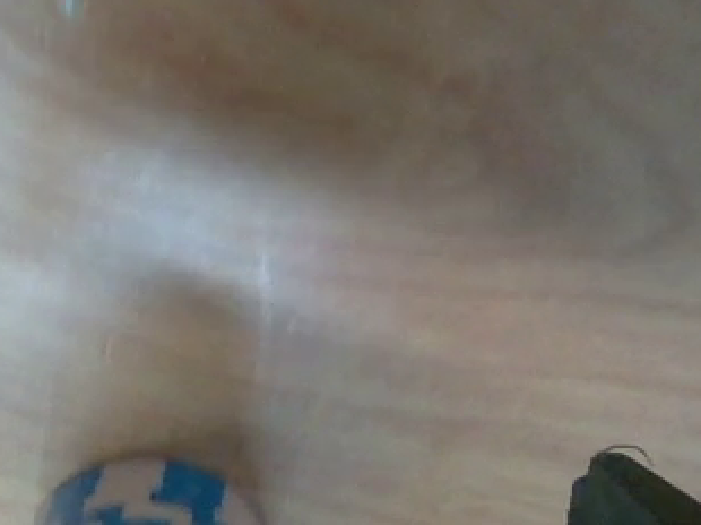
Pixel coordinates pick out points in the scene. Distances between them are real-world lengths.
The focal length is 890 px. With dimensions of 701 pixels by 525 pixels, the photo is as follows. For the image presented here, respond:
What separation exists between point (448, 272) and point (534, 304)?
0.57 inches

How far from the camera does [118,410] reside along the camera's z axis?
0.138 m

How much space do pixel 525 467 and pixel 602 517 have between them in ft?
0.209

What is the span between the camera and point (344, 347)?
0.138m

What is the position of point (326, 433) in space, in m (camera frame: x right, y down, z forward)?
(-0.004, 0.027, 0.145)

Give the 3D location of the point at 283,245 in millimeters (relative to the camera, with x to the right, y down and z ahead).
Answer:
(-10, -3, 128)

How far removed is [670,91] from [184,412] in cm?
8.4

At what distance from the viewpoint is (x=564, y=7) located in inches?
4.61

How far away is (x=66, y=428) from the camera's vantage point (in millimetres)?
139

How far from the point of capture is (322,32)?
114 millimetres

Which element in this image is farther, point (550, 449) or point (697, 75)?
point (550, 449)

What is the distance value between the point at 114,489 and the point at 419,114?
7.3cm

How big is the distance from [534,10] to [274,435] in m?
0.075

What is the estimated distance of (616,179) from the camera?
130 mm

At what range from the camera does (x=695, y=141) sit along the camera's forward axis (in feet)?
0.421

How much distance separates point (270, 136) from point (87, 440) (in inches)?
2.31

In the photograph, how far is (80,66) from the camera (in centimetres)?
11.2

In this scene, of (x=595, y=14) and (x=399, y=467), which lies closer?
(x=595, y=14)

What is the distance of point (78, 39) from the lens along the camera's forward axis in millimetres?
110

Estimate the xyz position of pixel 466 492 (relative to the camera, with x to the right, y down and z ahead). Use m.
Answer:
(0.018, 0.037, 0.154)

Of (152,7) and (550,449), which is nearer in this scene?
(152,7)
